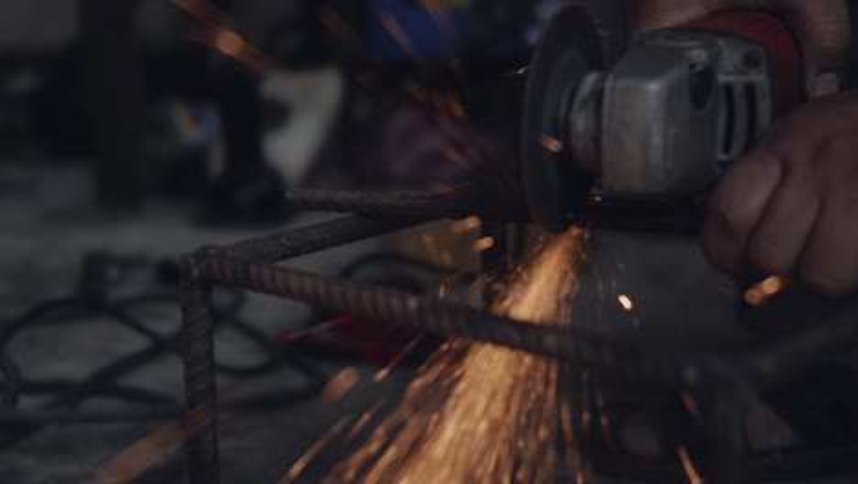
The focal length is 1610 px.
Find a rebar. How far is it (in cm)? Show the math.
Pixel: (459, 319)
Edges: (198, 264), (723, 367)
Size in pixels = √((723 - 198)² + (367 - 264)²) = 535 px
Real size ≈ 21.4 cm
Depth = focal length · real size / size in pixels = 1610 · 21.4 / 535 = 64.4 cm
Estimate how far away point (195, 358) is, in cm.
73.2
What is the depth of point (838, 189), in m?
0.690
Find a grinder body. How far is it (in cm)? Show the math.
Pixel: (651, 110)
Edges: (523, 162), (798, 52)
Size in pixels = √((798 - 523)² + (162 - 52)²) = 296 px
Real size ≈ 13.8 cm
Depth = focal length · real size / size in pixels = 1610 · 13.8 / 296 = 75.1 cm
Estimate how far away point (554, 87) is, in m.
0.754
